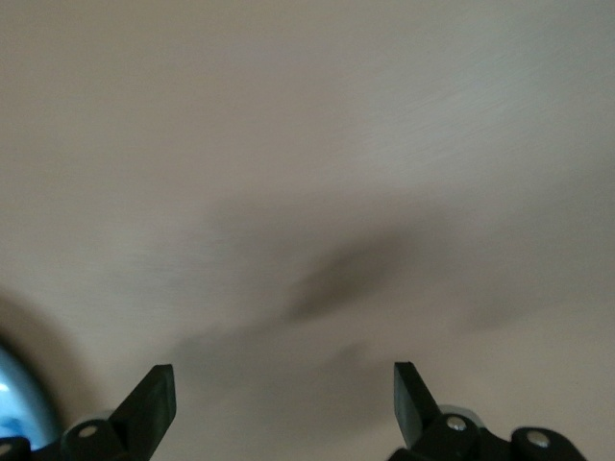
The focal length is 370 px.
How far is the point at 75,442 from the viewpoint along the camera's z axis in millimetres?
98

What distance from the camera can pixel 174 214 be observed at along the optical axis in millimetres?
196

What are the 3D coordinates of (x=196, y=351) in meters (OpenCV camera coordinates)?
(-0.063, 0.067, 0.206)

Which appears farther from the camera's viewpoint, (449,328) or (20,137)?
(20,137)

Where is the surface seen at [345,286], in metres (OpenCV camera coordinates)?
(0.018, 0.027, 0.186)

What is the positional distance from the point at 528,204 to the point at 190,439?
0.220 meters

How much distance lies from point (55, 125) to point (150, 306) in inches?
4.43

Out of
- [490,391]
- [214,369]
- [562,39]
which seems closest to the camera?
[562,39]

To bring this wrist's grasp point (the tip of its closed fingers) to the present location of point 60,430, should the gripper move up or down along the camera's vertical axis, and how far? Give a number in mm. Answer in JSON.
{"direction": "down", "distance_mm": 63}

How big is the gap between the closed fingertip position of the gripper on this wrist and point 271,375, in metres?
0.041

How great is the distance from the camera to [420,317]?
0.182 m

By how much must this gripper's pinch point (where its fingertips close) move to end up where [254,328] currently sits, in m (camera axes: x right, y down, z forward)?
(-0.019, -0.008, 0.033)

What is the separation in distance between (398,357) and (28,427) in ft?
0.734

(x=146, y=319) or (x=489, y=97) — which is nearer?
(x=489, y=97)

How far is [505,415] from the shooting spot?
181 mm

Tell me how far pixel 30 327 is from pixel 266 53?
21.3cm

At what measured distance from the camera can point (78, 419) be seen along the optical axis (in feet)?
0.747

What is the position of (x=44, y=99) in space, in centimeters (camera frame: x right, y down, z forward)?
(-14.5, -7.2, 20.1)

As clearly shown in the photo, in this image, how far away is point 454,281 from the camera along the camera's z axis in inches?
6.95

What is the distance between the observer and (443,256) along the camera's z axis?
0.176 meters

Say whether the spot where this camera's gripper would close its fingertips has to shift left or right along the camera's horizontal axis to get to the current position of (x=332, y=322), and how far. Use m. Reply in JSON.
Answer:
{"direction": "right", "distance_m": 0.023}

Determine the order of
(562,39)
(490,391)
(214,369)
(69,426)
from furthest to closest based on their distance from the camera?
(69,426)
(214,369)
(490,391)
(562,39)

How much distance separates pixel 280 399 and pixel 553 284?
0.147 m

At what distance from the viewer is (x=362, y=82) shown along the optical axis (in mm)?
171

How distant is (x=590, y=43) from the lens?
0.502 feet

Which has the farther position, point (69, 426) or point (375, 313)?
point (69, 426)

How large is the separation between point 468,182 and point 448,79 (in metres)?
0.047
